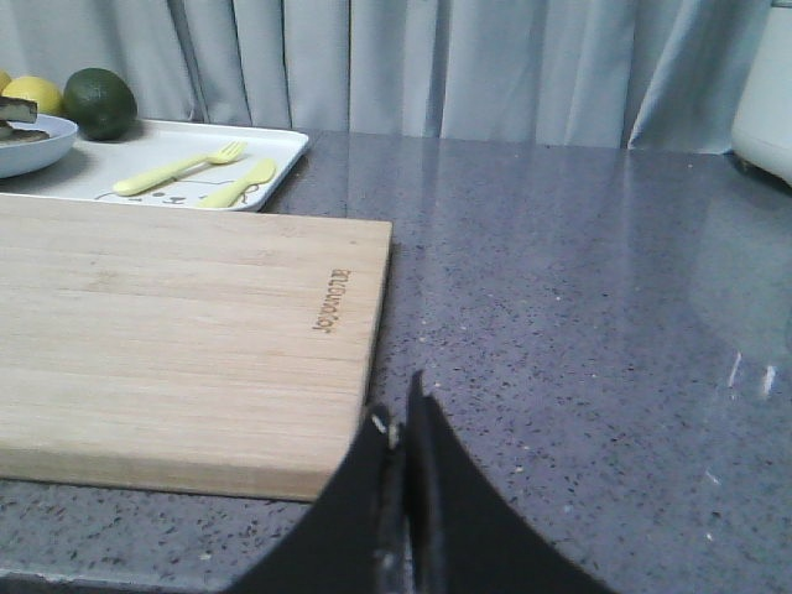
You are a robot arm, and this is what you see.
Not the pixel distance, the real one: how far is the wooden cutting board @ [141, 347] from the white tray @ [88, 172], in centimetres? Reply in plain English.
Roughly 33 cm.
